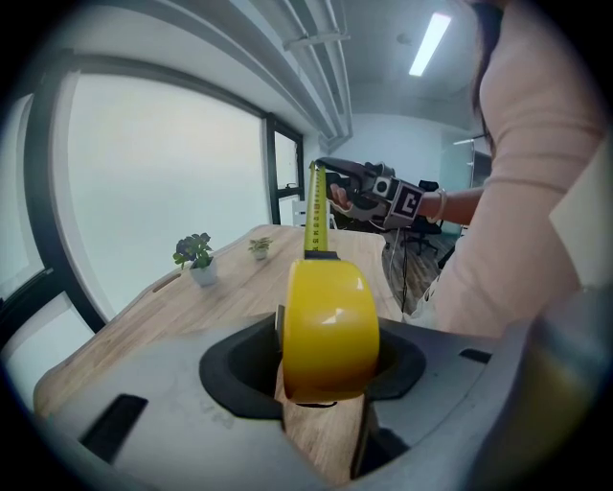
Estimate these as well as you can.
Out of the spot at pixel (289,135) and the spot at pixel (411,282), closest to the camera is the spot at pixel (411,282).
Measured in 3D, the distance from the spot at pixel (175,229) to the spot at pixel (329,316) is 1.03 m.
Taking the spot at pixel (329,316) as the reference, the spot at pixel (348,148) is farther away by 2.60 m.
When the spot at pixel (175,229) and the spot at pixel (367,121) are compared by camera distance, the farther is the spot at pixel (367,121).
